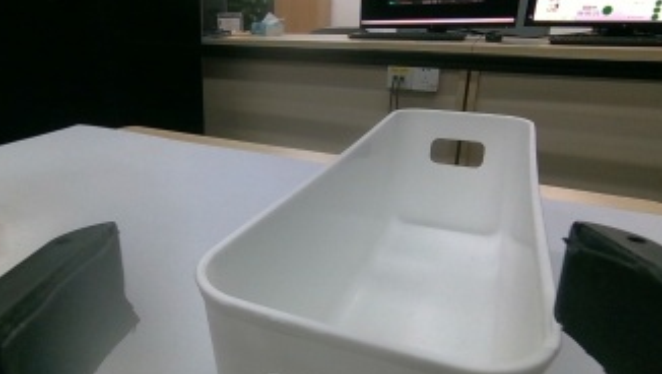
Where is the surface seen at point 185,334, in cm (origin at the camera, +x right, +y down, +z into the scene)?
(-8.3, 8.4, 24.2)

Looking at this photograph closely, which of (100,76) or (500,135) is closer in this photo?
(500,135)

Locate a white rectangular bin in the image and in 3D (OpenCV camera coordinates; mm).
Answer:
(396, 299), at (41, 71, 280)

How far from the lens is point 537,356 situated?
98 millimetres

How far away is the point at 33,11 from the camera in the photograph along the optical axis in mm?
1375

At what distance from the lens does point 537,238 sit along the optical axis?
15.1cm

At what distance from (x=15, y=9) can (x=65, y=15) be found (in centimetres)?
16.8

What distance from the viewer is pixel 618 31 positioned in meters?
1.55

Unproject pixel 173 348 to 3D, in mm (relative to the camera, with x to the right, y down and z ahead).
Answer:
(-86, 88, 231)

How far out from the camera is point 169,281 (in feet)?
0.95

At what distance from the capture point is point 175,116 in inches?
59.93

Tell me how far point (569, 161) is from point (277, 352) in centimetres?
155.6

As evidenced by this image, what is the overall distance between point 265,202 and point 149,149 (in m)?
0.24

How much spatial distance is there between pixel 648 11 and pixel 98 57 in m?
1.81

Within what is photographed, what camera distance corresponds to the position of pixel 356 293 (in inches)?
11.07

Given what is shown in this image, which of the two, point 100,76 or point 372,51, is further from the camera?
point 100,76

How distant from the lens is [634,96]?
1.34 m

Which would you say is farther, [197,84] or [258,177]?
[197,84]
